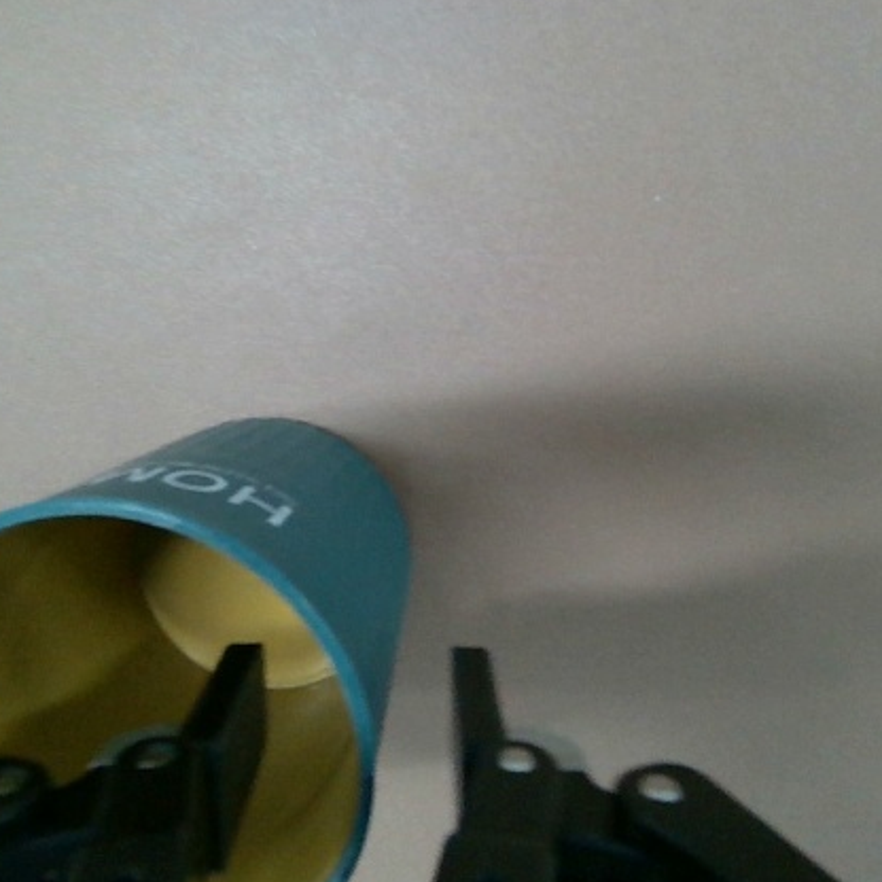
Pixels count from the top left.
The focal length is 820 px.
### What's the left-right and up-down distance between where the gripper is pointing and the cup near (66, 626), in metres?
Left by 0.068 meters, up by 0.005 meters.

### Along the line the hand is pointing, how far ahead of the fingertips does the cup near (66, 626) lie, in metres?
About 0.023 meters.

